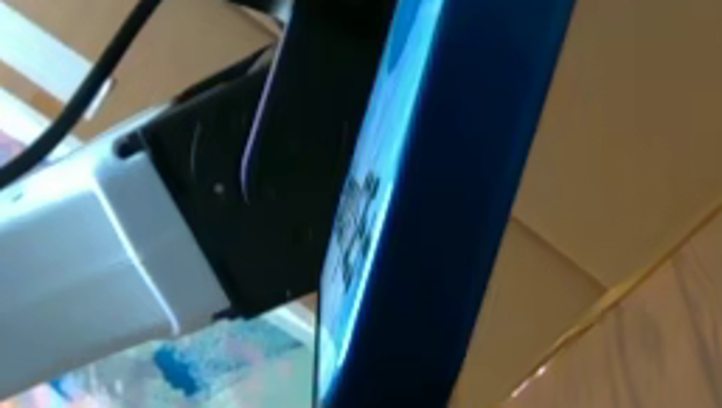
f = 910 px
**what is distance of the phone @ (450,108) to the camera
(A) 3.7 cm (B) 6.5 cm (C) 11.5 cm**
B

**Please determine how far apart the phone @ (450,108) and the point at (400,232) are. In centimeters, please.**
1.0 cm.

**What's the camera depth reading for the point at (110,282)?
(A) 38.6 cm (B) 23.5 cm**
B

**Estimate how far from the lens the point at (400,232) is.
(A) 6.7 cm (B) 3.6 cm (C) 2.0 cm**
A

**Checking: how far is the point at (285,240) from my camera right now?
(A) 47.2 cm (B) 22.7 cm**
B

**Would you say the point at (602,384) lies more than 100 cm from where the camera is?
(A) Yes (B) No**
B

**Now determine: the point at (554,232) or the point at (349,105), which is farther from the camera?
(A) the point at (349,105) (B) the point at (554,232)**
B

